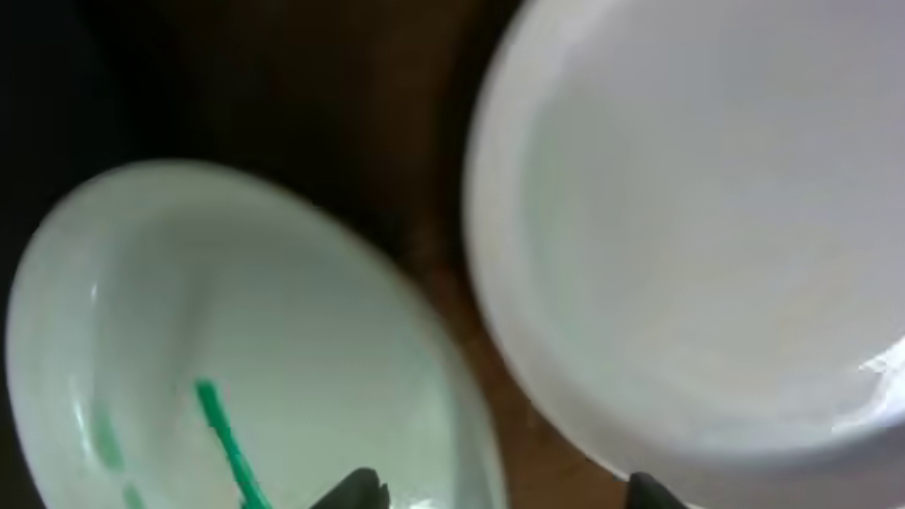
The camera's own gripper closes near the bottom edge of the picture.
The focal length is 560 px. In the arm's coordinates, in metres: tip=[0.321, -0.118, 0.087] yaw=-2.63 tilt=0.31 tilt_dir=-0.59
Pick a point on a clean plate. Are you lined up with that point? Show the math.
Clean plate: pixel (760, 246)
Where the gripper would land: (538, 361)
Error right in the image ≈ 0.069 m
Error up in the image ≈ 0.038 m
Image right, in the arm's axes = (cos(yaw), sin(yaw)) = (cos(-2.63), sin(-2.63)) = (-0.872, -0.490)
Image up, in the arm's axes = (-sin(yaw), cos(yaw)) = (0.490, -0.872)
Move = error right * image right + error up * image up = 0.069 * (-0.872, -0.490) + 0.038 * (0.490, -0.872) = (-0.042, -0.067) m
New position = tip + move = (0.321, -0.118) + (-0.042, -0.067) = (0.279, -0.185) m
Distance to move = sqrt((-0.042)^2 + (-0.067)^2) = 0.079 m
Lined up (within 0.02 m)? 0.079 >= 0.02, so no
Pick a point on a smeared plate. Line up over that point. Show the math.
Smeared plate: pixel (214, 383)
Where the gripper would land: (538, 361)
Error right in the image ≈ -0.119 m
Error up in the image ≈ -0.014 m
Image right, in the arm's axes = (cos(yaw), sin(yaw)) = (cos(-2.63), sin(-2.63)) = (-0.872, -0.490)
Image up, in the arm's axes = (-sin(yaw), cos(yaw)) = (0.490, -0.872)
Move = error right * image right + error up * image up = -0.119 * (-0.872, -0.490) + (-0.014) * (0.490, -0.872) = (0.097, 0.071) m
New position = tip + move = (0.321, -0.118) + (0.097, 0.071) = (0.418, -0.047) m
Distance to move = sqrt(0.097^2 + 0.071^2) = 0.120 m
Already lined up (within 0.02 m)? 0.120 >= 0.02, so no
